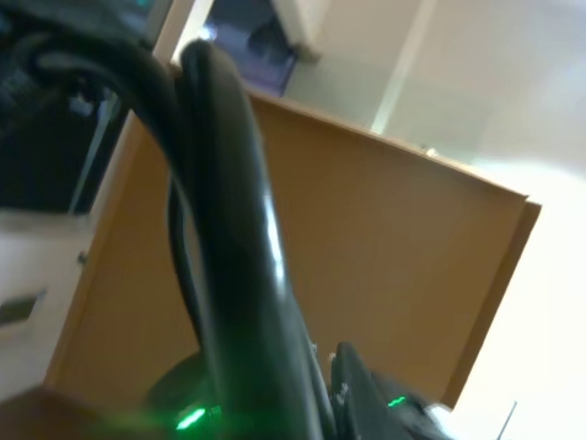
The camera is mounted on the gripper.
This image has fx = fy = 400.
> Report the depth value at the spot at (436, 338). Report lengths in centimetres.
Around 78.1 cm.
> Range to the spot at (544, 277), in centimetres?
Around 223.3 cm.
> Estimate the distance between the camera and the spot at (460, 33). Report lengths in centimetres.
Around 225.2 cm.
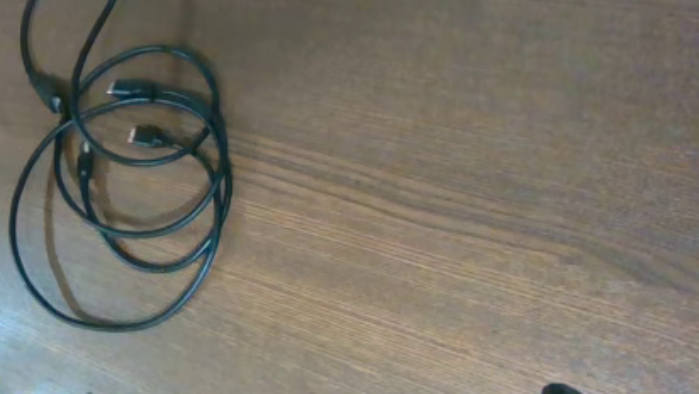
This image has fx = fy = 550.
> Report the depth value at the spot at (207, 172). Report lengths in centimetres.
Around 41.5 cm.
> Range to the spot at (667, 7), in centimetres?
Around 38.8 cm.
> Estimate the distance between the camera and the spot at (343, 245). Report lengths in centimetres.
Around 38.7 cm.
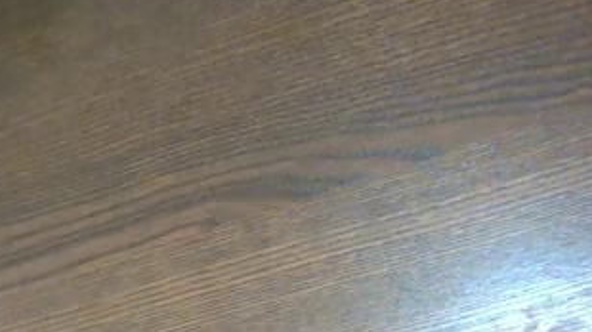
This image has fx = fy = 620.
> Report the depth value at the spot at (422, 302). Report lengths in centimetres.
Around 27.9 cm.
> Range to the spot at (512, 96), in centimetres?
Around 27.3 cm.
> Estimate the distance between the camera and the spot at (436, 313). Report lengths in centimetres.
Around 28.0 cm.
